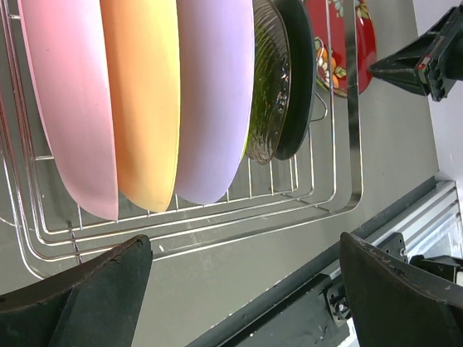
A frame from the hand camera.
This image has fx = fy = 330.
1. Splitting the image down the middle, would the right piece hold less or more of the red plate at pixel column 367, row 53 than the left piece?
more
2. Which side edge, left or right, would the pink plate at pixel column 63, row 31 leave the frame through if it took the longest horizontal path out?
right
